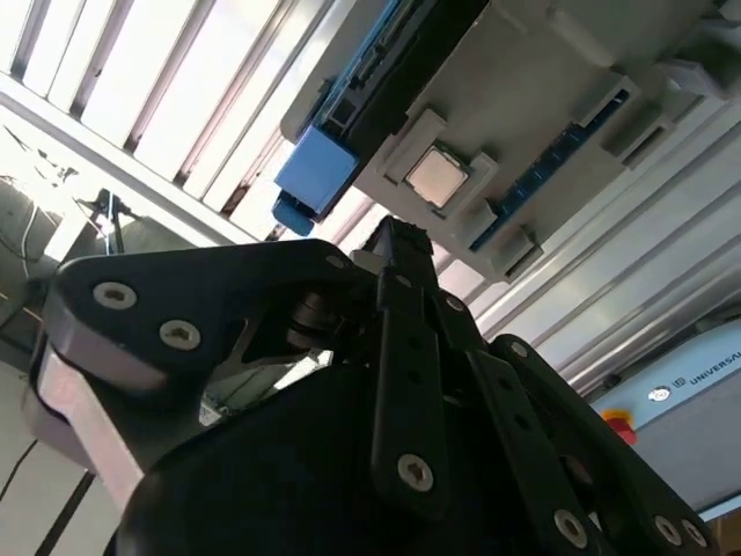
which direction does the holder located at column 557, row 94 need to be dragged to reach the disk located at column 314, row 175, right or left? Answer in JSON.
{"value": "left"}
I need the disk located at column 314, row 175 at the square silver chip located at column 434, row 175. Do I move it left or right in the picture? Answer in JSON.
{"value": "right"}
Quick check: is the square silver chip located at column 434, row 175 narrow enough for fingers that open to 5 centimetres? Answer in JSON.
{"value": true}
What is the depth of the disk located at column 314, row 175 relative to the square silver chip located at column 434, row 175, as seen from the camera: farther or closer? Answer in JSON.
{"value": "closer"}
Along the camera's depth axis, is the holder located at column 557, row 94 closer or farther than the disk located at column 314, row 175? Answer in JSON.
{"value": "farther"}
